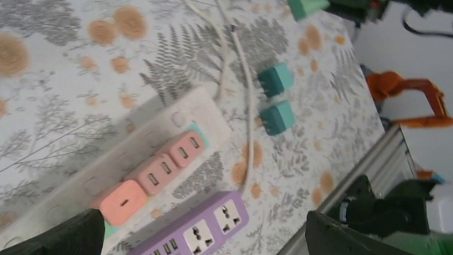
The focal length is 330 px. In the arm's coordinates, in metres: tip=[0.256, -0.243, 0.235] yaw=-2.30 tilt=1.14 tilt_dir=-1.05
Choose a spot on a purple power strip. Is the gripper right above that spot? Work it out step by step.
Purple power strip: at (173, 252)
Going straight down, the gripper lands at: (81, 225)
Offset right in the picture ≈ 0.093 m
Offset up in the picture ≈ -0.028 m
Picture right, in the arm's axes = (cos(yaw), sin(yaw)) = (cos(-2.30), sin(-2.30)) = (-0.666, -0.746)
Picture up, in the arm's axes = (-sin(yaw), cos(yaw)) = (0.746, -0.666)
Move = offset right * picture right + offset up * picture up = 0.093 * (-0.666, -0.746) + (-0.028) * (0.746, -0.666) = (-0.083, -0.051) m
New position = tip + move = (0.256, -0.243) + (-0.083, -0.051) = (0.173, -0.294) m
Distance to move = sqrt((-0.083)^2 + (-0.051)^2) = 0.097 m
Lined up (within 0.02 m)? 0.097 >= 0.02, so no
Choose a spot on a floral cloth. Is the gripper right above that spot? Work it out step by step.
Floral cloth: at (50, 59)
Going straight down, the gripper lands at: (81, 225)
Offset right in the picture ≈ -0.044 m
Offset up in the picture ≈ 0.167 m
Picture right, in the arm's axes = (cos(yaw), sin(yaw)) = (cos(-2.30), sin(-2.30)) = (-0.666, -0.746)
Picture up, in the arm's axes = (-sin(yaw), cos(yaw)) = (0.746, -0.666)
Move = offset right * picture right + offset up * picture up = -0.044 * (-0.666, -0.746) + 0.167 * (0.746, -0.666) = (0.154, -0.078) m
New position = tip + move = (0.256, -0.243) + (0.154, -0.078) = (0.410, -0.321) m
Distance to move = sqrt(0.154^2 + (-0.078)^2) = 0.173 m
Lined up (within 0.02 m)? 0.173 >= 0.02, so no
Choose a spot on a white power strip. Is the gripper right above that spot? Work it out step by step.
White power strip: at (195, 109)
Going straight down, the gripper lands at: (81, 225)
Offset right in the picture ≈ 0.117 m
Offset up in the picture ≈ 0.138 m
Picture right, in the arm's axes = (cos(yaw), sin(yaw)) = (cos(-2.30), sin(-2.30)) = (-0.666, -0.746)
Picture up, in the arm's axes = (-sin(yaw), cos(yaw)) = (0.746, -0.666)
Move = offset right * picture right + offset up * picture up = 0.117 * (-0.666, -0.746) + 0.138 * (0.746, -0.666) = (0.025, -0.179) m
New position = tip + move = (0.256, -0.243) + (0.025, -0.179) = (0.281, -0.422) m
Distance to move = sqrt(0.025^2 + (-0.179)^2) = 0.181 m
Lined up (within 0.02 m)? 0.181 >= 0.02, so no
